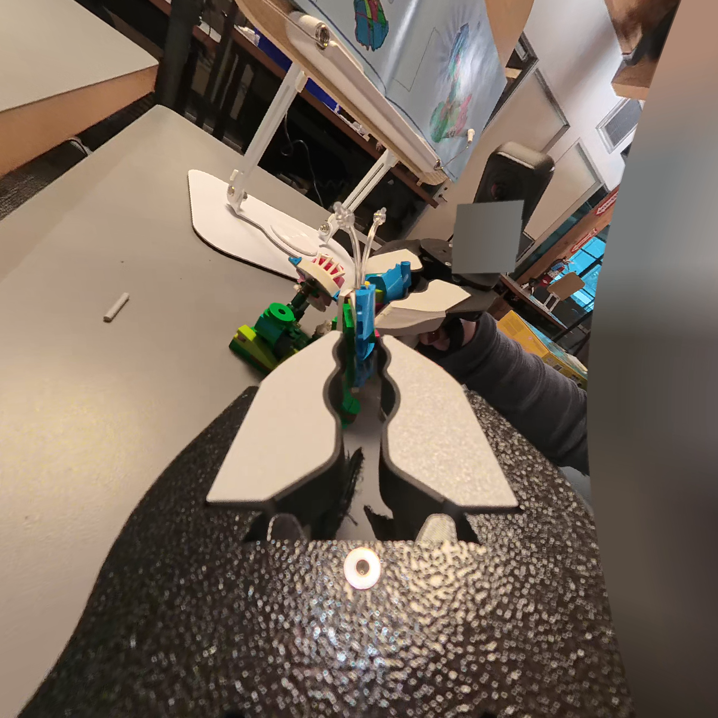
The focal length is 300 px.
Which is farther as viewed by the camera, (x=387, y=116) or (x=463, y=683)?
(x=387, y=116)

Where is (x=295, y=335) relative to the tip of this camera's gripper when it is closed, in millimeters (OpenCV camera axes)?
(-42, -6, 52)

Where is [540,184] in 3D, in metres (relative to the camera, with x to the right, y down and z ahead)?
(0.122, -0.118, 0.203)

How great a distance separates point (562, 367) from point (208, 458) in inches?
33.58

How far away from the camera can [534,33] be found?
9.964 feet

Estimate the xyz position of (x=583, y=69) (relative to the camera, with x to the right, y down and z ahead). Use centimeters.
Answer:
(251.9, -324.3, 337.3)

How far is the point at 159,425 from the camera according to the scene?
138 millimetres

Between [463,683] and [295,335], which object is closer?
[463,683]

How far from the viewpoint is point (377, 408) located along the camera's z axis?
0.249 m

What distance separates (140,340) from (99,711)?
0.522 feet

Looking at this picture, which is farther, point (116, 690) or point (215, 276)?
point (215, 276)

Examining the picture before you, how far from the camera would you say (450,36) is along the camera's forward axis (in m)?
0.283

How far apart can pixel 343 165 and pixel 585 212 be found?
515.7 centimetres

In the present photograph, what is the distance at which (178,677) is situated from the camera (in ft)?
0.128

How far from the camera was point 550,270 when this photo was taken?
11.743ft

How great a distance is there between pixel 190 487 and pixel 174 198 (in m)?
0.306

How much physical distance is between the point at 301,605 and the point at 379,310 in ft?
0.551

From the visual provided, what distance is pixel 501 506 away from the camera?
0.207 ft

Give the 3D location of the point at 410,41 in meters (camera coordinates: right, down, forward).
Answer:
(0.044, -0.276, 0.262)

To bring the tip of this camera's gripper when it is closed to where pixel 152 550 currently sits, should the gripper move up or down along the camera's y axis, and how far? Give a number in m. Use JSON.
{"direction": "down", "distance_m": 0.044}

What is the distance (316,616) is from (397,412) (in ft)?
0.166

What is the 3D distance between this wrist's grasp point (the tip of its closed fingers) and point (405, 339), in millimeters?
94

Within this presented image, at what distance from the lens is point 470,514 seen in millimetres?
62

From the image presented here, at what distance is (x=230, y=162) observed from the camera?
0.440 metres

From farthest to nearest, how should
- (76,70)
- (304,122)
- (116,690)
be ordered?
(304,122)
(76,70)
(116,690)

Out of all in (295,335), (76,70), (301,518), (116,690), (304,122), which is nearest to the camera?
(116,690)

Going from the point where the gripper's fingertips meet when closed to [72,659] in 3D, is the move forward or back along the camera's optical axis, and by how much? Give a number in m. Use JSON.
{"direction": "back", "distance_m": 0.101}
